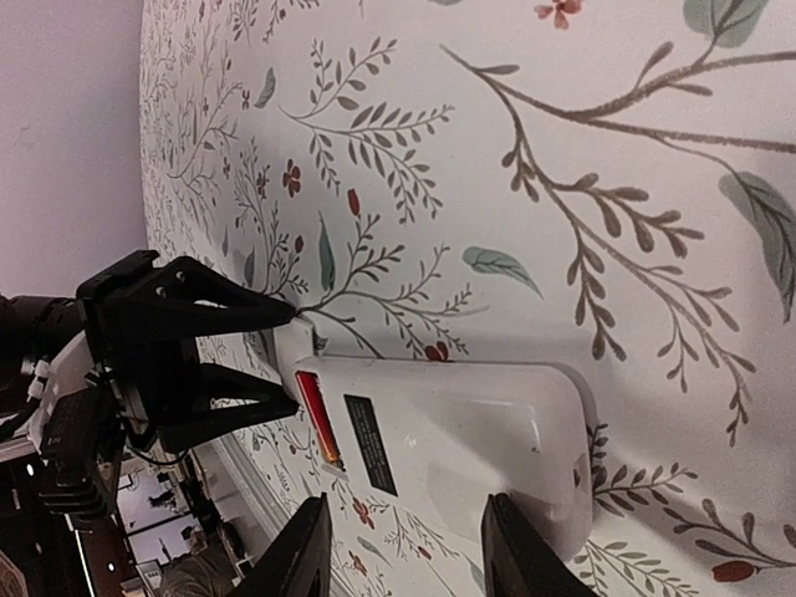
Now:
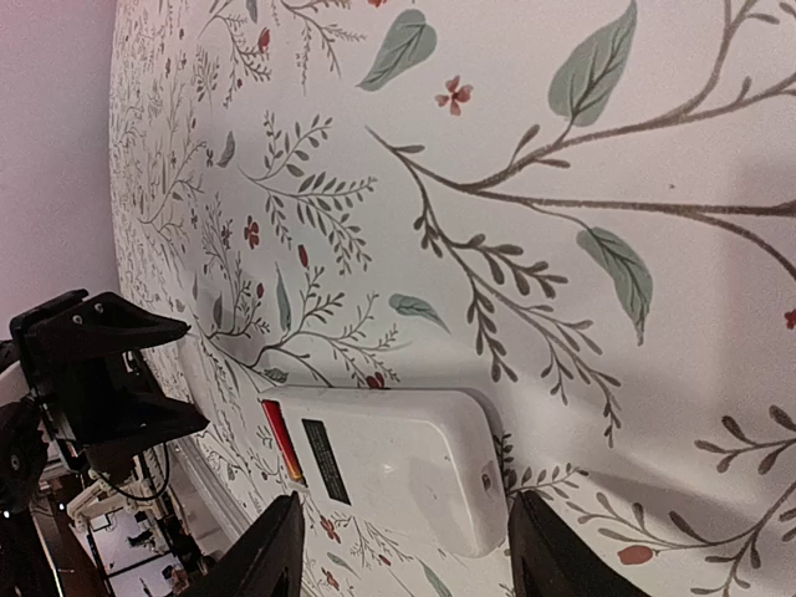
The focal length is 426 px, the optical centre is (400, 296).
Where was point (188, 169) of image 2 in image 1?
[221, 115]
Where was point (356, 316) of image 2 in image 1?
[418, 273]
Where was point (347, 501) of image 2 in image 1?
[393, 492]
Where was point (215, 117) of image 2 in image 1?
[254, 55]
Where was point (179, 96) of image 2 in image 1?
[214, 38]
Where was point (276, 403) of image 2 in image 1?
[313, 375]
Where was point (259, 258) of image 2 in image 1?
[299, 206]
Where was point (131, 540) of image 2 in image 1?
[152, 500]
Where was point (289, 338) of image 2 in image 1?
[331, 299]
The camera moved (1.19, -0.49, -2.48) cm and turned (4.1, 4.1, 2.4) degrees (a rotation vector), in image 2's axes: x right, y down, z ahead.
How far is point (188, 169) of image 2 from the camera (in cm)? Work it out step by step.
Match in image 1: (221, 115)
Lens distortion: too large to triangulate
Depth: about 25.7 cm
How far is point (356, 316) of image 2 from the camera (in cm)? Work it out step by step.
Match in image 1: (418, 273)
Lens distortion: small
Corrected for the turn = (418, 273) rotated by (-4.1, -4.1, -2.4) degrees = (387, 303)
Disparity in x = 387 - 356 = 31 px
Pixels from centre = 387 - 400 = -13 px
Depth = (focal length * move right - pixels from centre * move ahead) / disparity = (426 * 1.19 - (-13) * (-2.48)) / 31 = (506.94 - 32.24) / 31 = 474.7 / 31 = 15.3 cm
